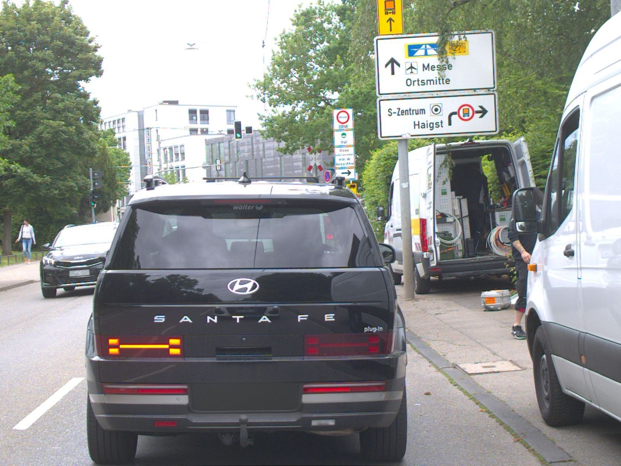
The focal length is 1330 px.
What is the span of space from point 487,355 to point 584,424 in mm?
5076

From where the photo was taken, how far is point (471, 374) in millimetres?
12698

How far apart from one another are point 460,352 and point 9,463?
7.22m

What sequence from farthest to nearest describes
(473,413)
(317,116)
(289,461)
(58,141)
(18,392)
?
(317,116), (58,141), (18,392), (473,413), (289,461)

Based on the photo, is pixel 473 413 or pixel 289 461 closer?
pixel 289 461

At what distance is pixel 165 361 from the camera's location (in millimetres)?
7090

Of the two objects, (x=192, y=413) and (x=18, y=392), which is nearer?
(x=192, y=413)

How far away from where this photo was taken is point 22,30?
5776 centimetres

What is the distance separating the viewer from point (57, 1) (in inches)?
2379

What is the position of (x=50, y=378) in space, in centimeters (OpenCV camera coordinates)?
(-247, 137, 1261)

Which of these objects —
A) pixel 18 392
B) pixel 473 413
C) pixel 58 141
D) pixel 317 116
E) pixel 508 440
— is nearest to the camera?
pixel 508 440

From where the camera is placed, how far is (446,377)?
1270 cm

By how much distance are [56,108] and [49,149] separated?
553 cm

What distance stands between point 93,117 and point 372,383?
185 feet

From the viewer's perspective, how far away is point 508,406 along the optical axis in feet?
34.0

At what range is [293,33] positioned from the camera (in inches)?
2468

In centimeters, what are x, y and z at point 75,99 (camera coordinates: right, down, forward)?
(-1030, -579, 5800)

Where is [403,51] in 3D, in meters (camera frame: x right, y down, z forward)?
(1.56, -3.02, 22.32)

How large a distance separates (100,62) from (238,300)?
5278cm

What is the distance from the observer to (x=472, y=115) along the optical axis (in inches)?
874

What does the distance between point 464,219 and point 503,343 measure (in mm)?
8015

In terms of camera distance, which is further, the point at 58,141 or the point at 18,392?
the point at 58,141

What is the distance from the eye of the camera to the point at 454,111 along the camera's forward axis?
22.2 m
